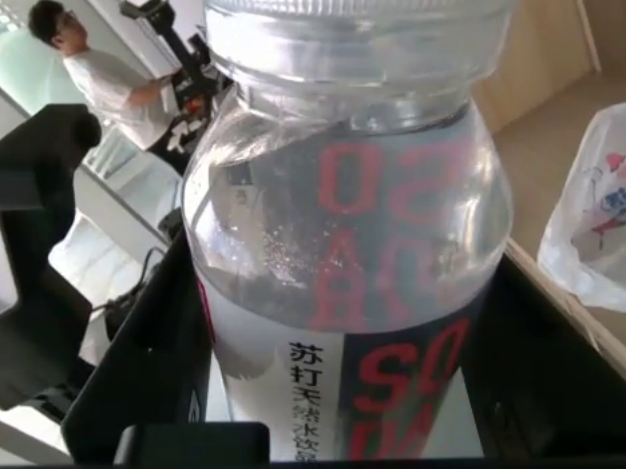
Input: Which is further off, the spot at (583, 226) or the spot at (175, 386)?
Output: the spot at (583, 226)
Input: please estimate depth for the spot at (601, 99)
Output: 81.5 cm
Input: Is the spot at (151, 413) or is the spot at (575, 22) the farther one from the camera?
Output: the spot at (575, 22)
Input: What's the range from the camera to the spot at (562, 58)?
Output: 80.2 cm
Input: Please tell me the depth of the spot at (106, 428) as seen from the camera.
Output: 6.6 cm
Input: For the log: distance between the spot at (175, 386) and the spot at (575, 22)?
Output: 93.0 cm
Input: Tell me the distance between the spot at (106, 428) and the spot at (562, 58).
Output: 94.2 cm
